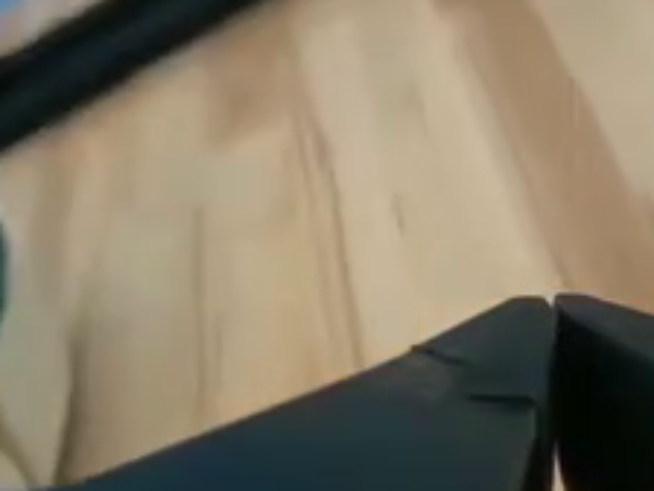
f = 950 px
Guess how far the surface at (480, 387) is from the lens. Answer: About 71 mm.
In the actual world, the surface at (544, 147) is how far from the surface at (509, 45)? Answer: About 67 mm.
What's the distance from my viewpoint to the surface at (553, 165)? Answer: About 347 mm.
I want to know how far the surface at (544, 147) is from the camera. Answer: About 355 mm.
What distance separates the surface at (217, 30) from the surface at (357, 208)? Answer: About 197 mm.
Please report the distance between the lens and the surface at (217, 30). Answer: About 541 mm.
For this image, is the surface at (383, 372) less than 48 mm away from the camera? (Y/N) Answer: N.
